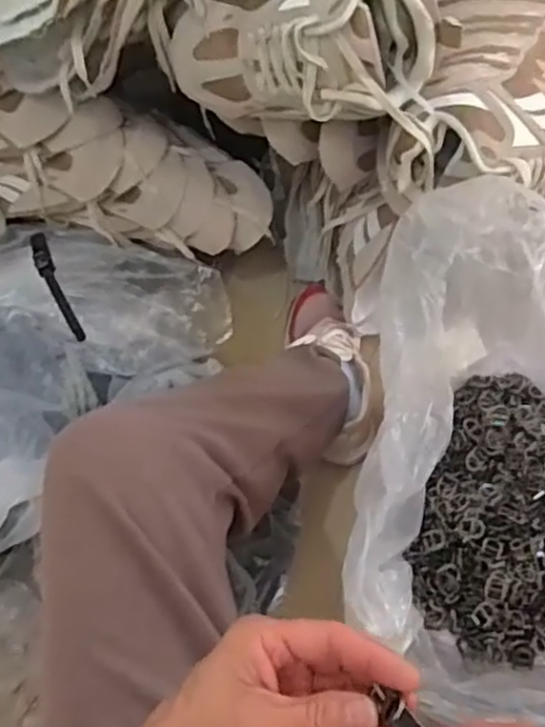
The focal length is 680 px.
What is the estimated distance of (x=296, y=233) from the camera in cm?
92.0

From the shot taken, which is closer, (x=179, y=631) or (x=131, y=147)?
(x=179, y=631)

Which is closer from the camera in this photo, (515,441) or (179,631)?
(179,631)

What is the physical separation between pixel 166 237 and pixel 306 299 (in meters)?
0.197

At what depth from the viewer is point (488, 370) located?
24.17 inches

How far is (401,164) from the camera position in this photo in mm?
614

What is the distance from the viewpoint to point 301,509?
0.783 m

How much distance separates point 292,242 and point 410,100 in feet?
1.107

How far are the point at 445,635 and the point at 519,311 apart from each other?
0.927 ft

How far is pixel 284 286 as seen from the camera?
3.103 feet

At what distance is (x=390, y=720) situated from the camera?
289 millimetres

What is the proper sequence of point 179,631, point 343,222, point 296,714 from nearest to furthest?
point 296,714, point 179,631, point 343,222

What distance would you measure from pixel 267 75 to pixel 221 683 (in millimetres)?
519

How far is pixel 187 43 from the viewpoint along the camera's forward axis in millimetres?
645

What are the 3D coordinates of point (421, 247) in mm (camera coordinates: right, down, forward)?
(124, -95, 553)

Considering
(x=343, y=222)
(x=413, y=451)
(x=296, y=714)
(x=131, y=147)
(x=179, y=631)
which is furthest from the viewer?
(x=343, y=222)

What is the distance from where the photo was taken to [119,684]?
0.412 m

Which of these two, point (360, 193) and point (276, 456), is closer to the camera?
point (276, 456)

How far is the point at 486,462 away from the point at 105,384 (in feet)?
1.330

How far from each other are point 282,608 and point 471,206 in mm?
484

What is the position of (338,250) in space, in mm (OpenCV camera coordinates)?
(85, -140, 846)

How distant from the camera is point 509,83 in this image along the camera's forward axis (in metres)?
0.602

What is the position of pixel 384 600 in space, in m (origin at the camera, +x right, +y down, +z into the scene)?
(0.075, 0.158, 0.444)
